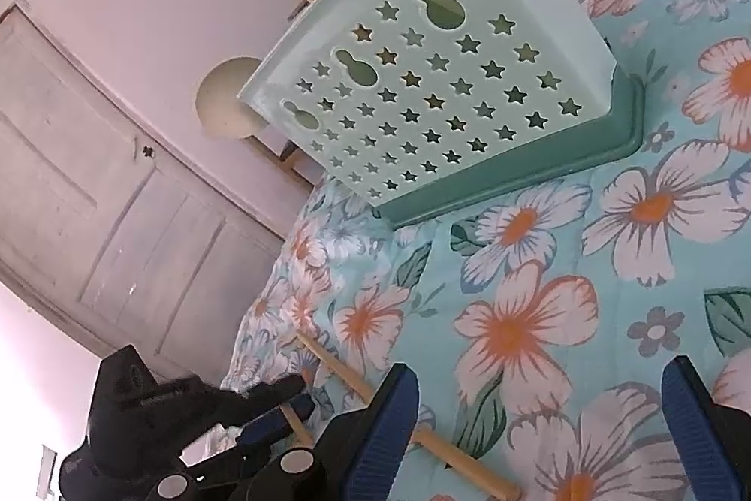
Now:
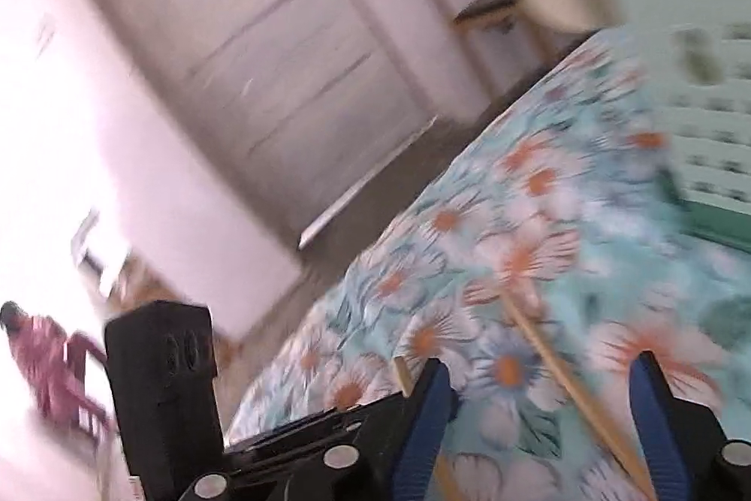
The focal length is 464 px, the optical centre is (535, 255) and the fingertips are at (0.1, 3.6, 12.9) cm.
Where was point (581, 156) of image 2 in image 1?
[323, 217]
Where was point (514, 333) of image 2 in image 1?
[304, 352]
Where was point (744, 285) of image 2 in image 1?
[420, 240]
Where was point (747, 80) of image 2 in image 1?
[327, 111]
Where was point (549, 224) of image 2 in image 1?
[314, 273]
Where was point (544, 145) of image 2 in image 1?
[307, 223]
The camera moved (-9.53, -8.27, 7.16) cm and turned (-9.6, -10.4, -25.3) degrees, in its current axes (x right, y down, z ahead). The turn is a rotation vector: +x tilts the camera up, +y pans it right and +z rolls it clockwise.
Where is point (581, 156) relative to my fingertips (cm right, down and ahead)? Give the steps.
In image 1: (323, 217)
Lens distortion: too large to triangulate
Depth by eye ≈ 28.6 cm
Right of the camera = (x - centre x) * depth / focal length = (581 - 535) * 28.6 / 464 = 2.8 cm
Down from the camera = (y - centre y) * depth / focal length = (156 - 255) * 28.6 / 464 = -6.1 cm
From the fingertips = (right, down, depth) - fingertips = (2.8, -6.1, 28.6) - (0.1, 3.6, 12.9) = (2.7, -9.7, 15.7) cm
If I closed now, would that point be between the fingertips? no
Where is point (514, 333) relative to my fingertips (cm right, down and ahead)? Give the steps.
In image 1: (304, 352)
Lens distortion: significant, but it mostly cancels in the depth
With the camera's turn undone = (304, 352) rotated by (9.6, 10.4, 25.3) degrees = (399, 189)
Parallax in y = 189 - 333 = -144 px
Pixels from centre = 189 - 255 = -66 px
Depth = (focal length * move down - pixels from centre * move ahead) / parallax = (464 * (-8.27) - (-66) * 7.16) / (-144) = (-3837.28 - (-472.56)) / (-144) = -3364.72 / (-144) = 23.4 cm
Right of the camera = (x - centre x) * depth / focal length = (514 - 535) * 23.4 / 464 = -1.1 cm
Down from the camera = (y - centre y) * depth / focal length = (333 - 255) * 23.4 / 464 = 3.9 cm
From the fingertips = (right, down, depth) - fingertips = (-1.1, 3.9, 23.4) - (0.1, 3.6, 12.9) = (-1.2, 0.3, 10.5) cm
If I closed now, would that point be between the fingertips? no
